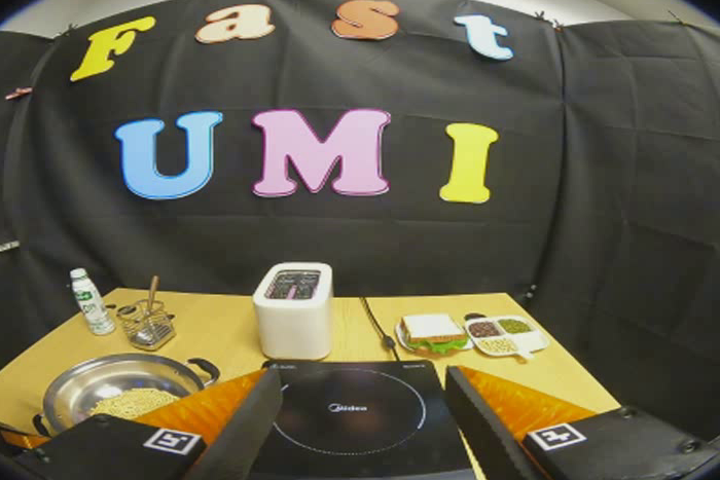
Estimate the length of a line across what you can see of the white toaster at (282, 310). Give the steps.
True span ≈ 12.0 cm
Endpoints: (255, 310), (330, 310)
Apparent span = 330 - 255 = 75 px
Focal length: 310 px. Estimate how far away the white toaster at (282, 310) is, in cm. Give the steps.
Distance from the camera = focal length * true span / apparent span = 310 * 12.0 / 75 = 49.6 cm
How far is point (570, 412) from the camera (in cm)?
7.8
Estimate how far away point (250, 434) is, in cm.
9.5
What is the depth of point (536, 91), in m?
0.673
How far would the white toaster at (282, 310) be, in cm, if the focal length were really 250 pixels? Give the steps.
Distance from the camera = focal length * true span / apparent span = 250 * 12.0 / 75 = 40.0 cm
